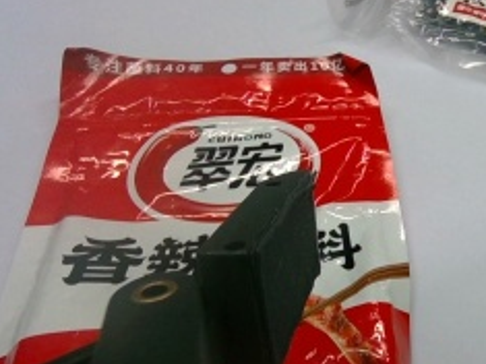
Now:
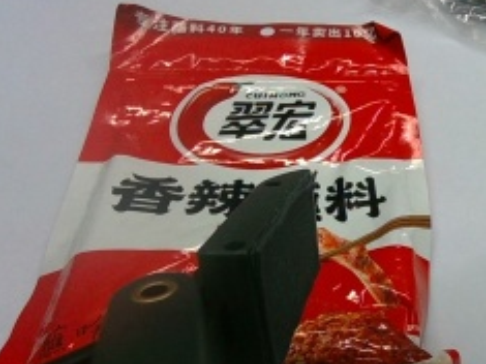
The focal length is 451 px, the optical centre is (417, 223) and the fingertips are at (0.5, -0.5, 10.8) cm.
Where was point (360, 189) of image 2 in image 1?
[334, 237]
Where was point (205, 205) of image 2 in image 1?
[167, 268]
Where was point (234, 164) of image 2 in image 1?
[198, 218]
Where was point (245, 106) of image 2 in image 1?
[207, 152]
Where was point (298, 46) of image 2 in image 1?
[263, 83]
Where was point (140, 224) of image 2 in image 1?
[94, 298]
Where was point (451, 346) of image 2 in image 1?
out of view
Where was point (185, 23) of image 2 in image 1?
[140, 64]
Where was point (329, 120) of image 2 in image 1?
[298, 163]
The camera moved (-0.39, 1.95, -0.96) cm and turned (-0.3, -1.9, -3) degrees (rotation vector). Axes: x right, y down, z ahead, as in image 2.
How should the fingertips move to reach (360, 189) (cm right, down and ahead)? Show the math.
In image 1: (334, 237)
Lens distortion: small
Corrected for the turn = (334, 237) rotated by (0.3, 1.9, 3) degrees = (349, 231)
Parallax in y = 231 - 189 = 42 px
Pixels from centre = 231 - 223 = 8 px
Depth = (focal length × move down - pixels from centre × move ahead) / parallax = (451 × 1.95 - 8 × (-0.96)) / 42 = (879.45 - (-7.68)) / 42 = 887.13 / 42 = 21.1 cm
Right of the camera = (x - centre x) × depth / focal length = (360 - 417) × 21.1 / 451 = -2.7 cm
Down from the camera = (y - centre y) × depth / focal length = (189 - 223) × 21.1 / 451 = -1.6 cm
Offset = (right, down, depth) - fingertips = (-2.7, -1.6, 21.1) - (0.5, -0.5, 10.8) = (-3.2, -1.1, 10.3) cm
Between the fingers? no
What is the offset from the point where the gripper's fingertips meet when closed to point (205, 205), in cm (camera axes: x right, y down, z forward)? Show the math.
In image 1: (167, 268)
Lens distortion: small
Corrected for the turn = (167, 268) rotated by (0.3, 1.9, 3) degrees = (184, 252)
Parallax in y = 252 - 205 = 47 px
Pixels from centre = 252 - 223 = 29 px
Depth = (focal length × move down - pixels from centre × move ahead) / parallax = (451 × 1.95 - 29 × (-0.96)) / 47 = (879.45 - (-27.84)) / 47 = 907.29 / 47 = 19.3 cm
Right of the camera = (x - centre x) × depth / focal length = (205 - 417) × 19.3 / 451 = -9.1 cm
Down from the camera = (y - centre y) × depth / focal length = (205 - 223) × 19.3 / 451 = -0.8 cm
Offset = (right, down, depth) - fingertips = (-9.1, -0.8, 19.3) - (0.5, -0.5, 10.8) = (-9.6, -0.3, 8.5) cm
Between the fingers? no
